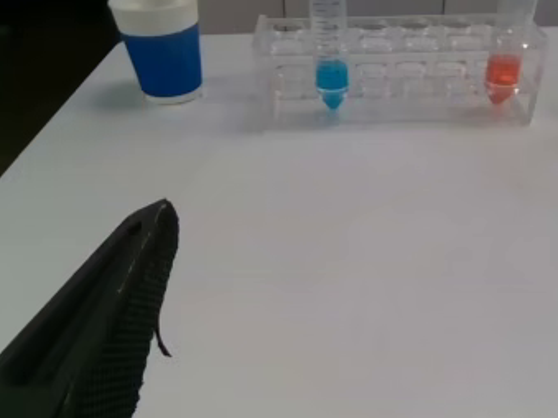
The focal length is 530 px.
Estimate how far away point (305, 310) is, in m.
0.305
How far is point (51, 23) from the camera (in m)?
2.971
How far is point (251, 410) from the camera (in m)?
0.257
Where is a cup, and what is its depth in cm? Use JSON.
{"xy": [153, 41], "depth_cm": 46.5}
